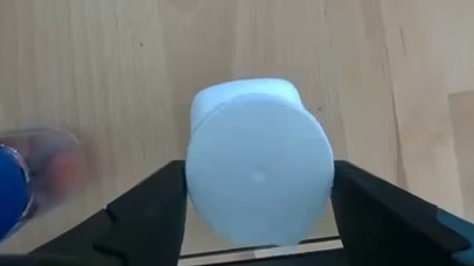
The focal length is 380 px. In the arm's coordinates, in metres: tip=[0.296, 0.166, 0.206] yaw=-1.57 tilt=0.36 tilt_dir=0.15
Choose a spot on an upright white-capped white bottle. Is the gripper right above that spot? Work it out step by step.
Upright white-capped white bottle: pixel (258, 172)
Going straight down, the gripper lands at: (264, 174)
Gap right in the image ≈ -0.002 m
Gap up in the image ≈ 0.003 m
Image right, in the arm's axes = (cos(yaw), sin(yaw)) = (cos(-1.57), sin(-1.57)) = (0.001, -1.000)
Image up, in the arm's axes = (-sin(yaw), cos(yaw)) = (1.000, 0.001)
Move = gap right · image right + gap up · image up = -0.002 · (0.001, -1.000) + 0.003 · (1.000, 0.001) = (0.003, 0.002) m
Target = tip + move = (0.296, 0.166) + (0.003, 0.002) = (0.299, 0.168) m
Length of the move = √(0.003² + 0.002²) = 0.004 m
Lined up (within 0.02 m)? 0.004 < 0.02, so yes
